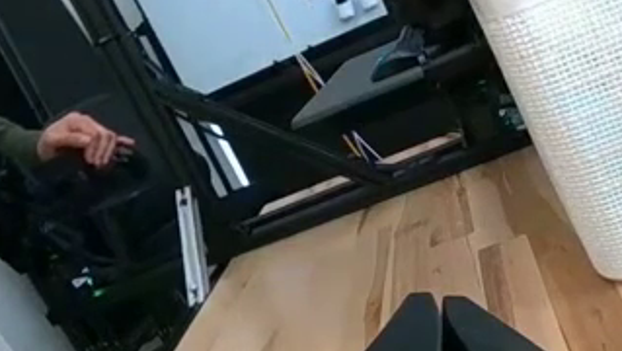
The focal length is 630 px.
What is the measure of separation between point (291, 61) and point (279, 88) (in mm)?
197

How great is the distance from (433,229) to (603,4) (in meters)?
0.337

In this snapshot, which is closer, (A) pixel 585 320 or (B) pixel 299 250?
(A) pixel 585 320

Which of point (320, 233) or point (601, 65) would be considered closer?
point (601, 65)

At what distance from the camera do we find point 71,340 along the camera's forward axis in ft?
11.121

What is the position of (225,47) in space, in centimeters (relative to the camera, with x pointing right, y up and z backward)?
(-52.7, 80.3, -418.2)

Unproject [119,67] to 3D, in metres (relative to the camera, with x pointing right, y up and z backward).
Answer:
(-0.219, 0.124, -0.780)

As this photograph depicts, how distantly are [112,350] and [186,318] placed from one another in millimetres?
2818

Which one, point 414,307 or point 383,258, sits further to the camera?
point 383,258

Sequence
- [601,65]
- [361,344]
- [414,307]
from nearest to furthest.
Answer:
[414,307] < [601,65] < [361,344]

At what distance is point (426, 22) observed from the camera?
0.673 m

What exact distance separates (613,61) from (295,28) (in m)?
3.817

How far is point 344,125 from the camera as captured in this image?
4.137 feet

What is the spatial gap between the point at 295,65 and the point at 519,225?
3706 mm

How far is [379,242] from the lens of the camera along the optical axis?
26.43 inches

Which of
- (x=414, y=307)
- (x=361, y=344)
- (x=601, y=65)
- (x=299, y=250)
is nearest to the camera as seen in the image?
(x=414, y=307)

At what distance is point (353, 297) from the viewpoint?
57.7 centimetres

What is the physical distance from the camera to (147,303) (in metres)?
0.920

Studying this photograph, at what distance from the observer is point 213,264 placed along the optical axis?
85.6 cm

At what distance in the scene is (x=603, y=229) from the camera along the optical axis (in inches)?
15.33

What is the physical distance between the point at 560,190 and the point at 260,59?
3.873 m

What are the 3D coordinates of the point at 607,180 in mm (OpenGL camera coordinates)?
(184, -3, -375)

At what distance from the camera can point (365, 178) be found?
808 millimetres
